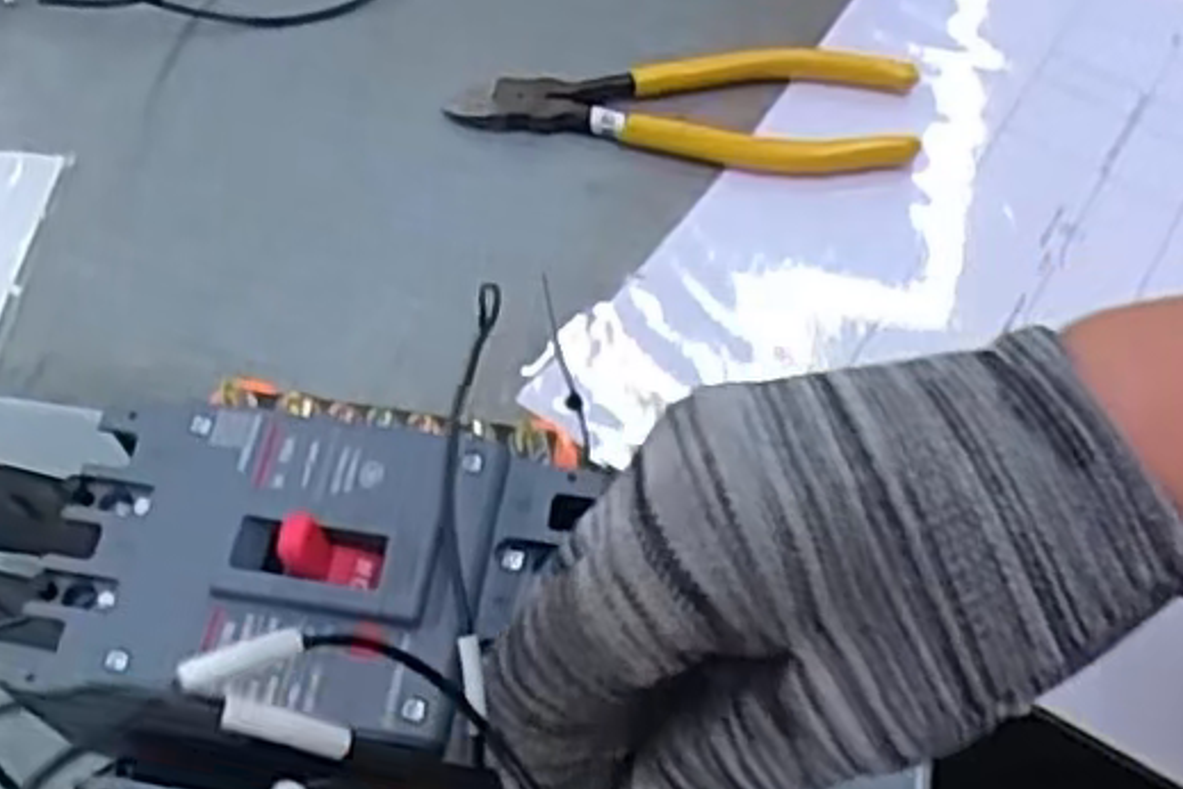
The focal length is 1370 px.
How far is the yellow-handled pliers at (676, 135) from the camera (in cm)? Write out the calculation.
Edges: (469, 96), (908, 93)
Real size across the view ≈ 15.9 cm
Size in the image = √((908 − 469)² + (96 − 93)²) = 439 px
Depth = focal length × real size ÷ size in the image = 1370 × 15.9 ÷ 439 = 49.6 cm
